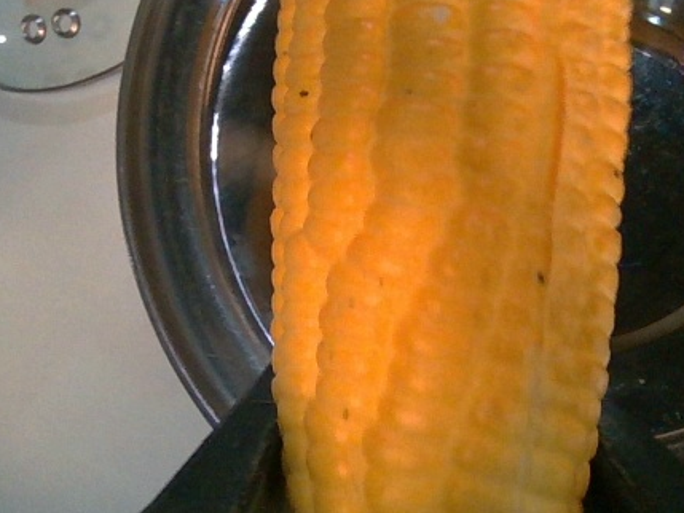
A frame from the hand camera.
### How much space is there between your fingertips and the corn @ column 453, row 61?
5.0 centimeters

